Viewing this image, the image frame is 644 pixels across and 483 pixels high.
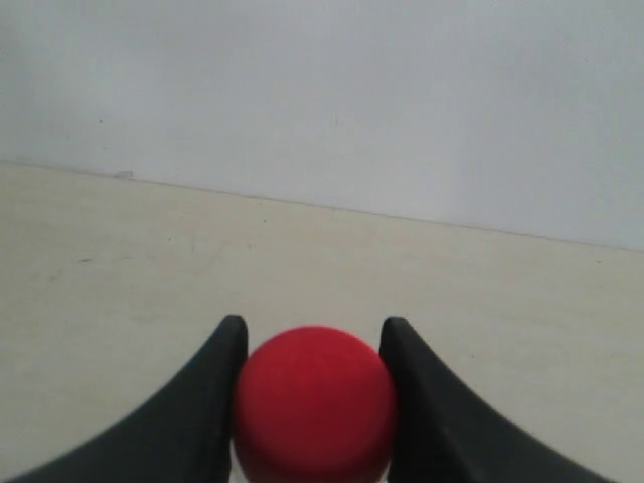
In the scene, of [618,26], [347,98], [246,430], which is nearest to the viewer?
[246,430]

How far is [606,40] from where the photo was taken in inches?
13.97

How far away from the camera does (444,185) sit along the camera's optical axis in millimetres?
469

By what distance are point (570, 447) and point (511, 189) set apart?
0.221 meters

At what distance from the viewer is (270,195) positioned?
0.508 m

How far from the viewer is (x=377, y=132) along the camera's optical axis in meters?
0.438

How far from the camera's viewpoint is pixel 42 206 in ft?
1.578

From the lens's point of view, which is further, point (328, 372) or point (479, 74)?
point (479, 74)

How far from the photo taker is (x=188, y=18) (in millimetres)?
392

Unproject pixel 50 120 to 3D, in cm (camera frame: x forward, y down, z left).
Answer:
(48.4, -9.8, 26.1)

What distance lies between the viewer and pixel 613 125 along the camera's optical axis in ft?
1.317

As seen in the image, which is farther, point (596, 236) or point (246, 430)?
point (596, 236)

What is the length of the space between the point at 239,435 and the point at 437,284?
1.227 feet

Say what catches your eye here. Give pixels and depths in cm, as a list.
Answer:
- red cap [314, 408]: 8.9 cm

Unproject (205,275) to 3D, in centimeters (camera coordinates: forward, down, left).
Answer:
(43.0, 4.7, 9.9)

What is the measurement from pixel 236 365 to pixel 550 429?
0.327 metres

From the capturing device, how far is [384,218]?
50.6 centimetres

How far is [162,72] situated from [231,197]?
14.0cm
